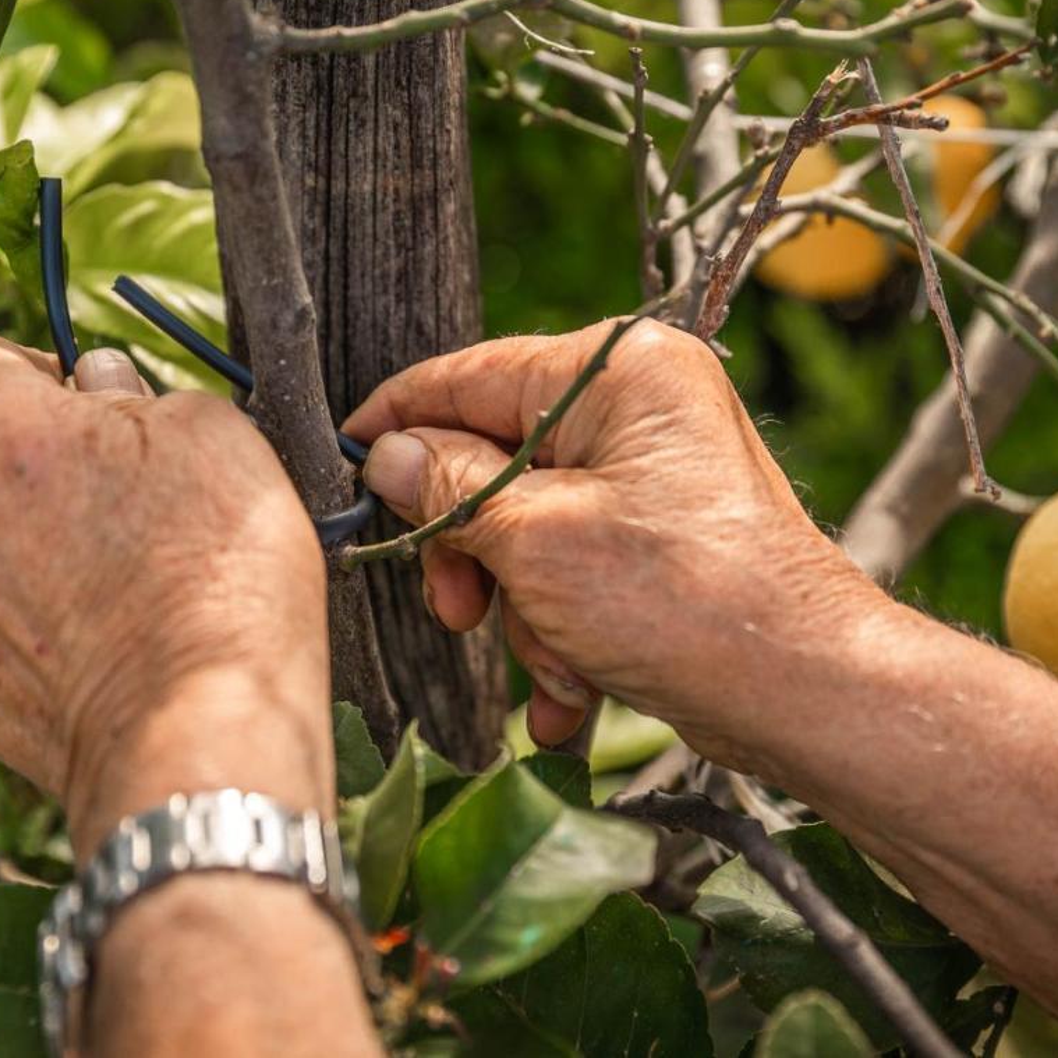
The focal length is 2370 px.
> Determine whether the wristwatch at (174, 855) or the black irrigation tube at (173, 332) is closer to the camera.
the wristwatch
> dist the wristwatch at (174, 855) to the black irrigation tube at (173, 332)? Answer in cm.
17.1 cm
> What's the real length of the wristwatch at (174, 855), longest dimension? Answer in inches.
2.4 in
